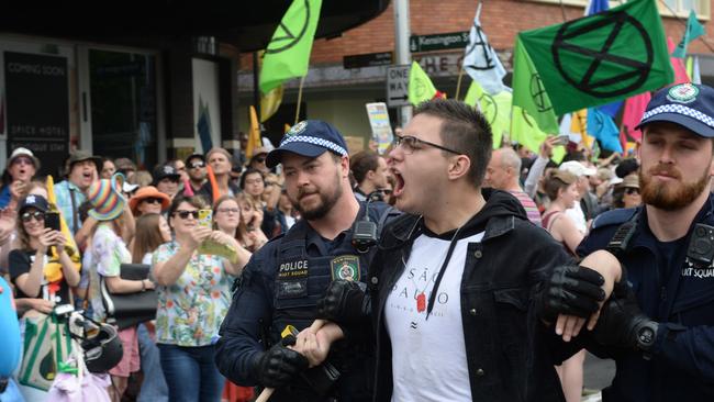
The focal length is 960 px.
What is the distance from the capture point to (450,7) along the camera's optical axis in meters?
23.8

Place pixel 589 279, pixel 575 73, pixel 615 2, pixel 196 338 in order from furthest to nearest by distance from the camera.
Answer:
pixel 615 2
pixel 575 73
pixel 196 338
pixel 589 279

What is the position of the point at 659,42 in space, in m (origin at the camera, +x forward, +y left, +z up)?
(9.48, -2.98, 1.56)

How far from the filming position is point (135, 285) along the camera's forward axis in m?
7.10

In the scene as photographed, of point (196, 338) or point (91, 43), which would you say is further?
point (91, 43)

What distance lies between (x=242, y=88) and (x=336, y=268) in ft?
70.7

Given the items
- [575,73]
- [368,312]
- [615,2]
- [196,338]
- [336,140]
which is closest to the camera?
[368,312]

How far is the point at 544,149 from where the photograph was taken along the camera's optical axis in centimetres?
950

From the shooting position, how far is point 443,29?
23.8 meters

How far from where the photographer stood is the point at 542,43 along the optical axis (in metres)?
10.1

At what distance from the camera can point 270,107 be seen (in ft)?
49.9

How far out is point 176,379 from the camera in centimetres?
641

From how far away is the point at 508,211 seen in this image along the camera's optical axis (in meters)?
3.00

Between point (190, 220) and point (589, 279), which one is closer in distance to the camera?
point (589, 279)

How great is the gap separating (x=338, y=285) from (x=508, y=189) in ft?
14.2

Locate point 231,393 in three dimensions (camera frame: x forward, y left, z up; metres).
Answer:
(7.43, 0.97, -1.49)

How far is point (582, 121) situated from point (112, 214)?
1115cm

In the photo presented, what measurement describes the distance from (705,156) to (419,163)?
34.7 inches

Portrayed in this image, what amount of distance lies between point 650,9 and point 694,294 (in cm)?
748

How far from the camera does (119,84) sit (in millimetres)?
15070

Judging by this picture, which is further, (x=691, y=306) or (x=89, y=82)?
(x=89, y=82)

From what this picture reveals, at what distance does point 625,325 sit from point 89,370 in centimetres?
410

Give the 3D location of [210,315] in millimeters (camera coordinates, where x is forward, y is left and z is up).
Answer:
(6527, 993, -777)
